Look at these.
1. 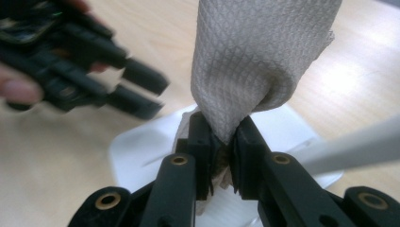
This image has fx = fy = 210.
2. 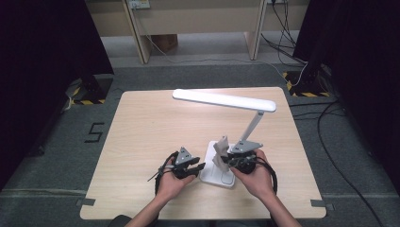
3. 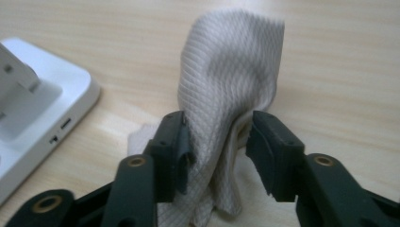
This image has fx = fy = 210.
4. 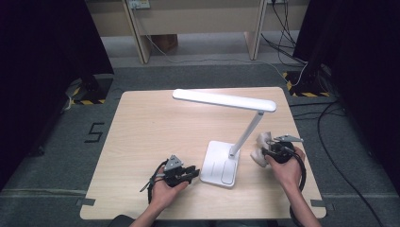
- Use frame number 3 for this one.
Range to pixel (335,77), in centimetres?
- approx. 15.6cm
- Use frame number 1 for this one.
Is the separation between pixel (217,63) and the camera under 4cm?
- no
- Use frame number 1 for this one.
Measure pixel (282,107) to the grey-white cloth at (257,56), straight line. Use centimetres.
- approx. 14.5cm
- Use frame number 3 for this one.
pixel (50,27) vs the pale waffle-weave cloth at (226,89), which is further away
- pixel (50,27)
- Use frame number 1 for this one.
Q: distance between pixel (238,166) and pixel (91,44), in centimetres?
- approx. 14.7cm
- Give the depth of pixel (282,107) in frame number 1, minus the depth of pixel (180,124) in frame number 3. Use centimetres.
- 11.4cm
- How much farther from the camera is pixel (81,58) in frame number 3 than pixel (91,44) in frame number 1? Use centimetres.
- 3.1cm
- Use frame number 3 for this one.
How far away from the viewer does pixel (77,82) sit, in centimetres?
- approx. 15.2cm
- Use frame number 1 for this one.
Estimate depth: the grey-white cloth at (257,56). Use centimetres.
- approx. 7.2cm
